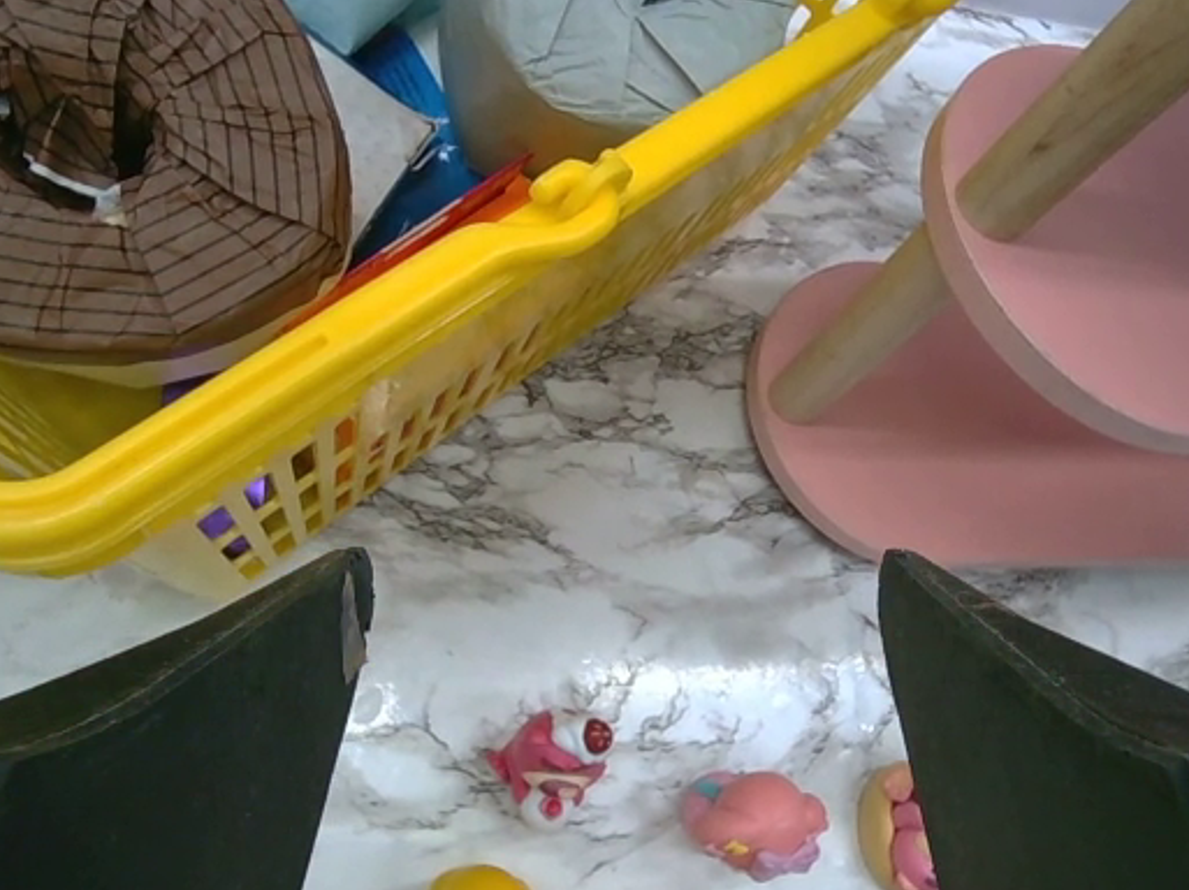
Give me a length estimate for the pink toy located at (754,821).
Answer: about 5.8 cm
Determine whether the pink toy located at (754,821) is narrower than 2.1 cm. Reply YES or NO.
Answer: NO
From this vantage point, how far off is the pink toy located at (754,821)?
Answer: about 36.4 cm
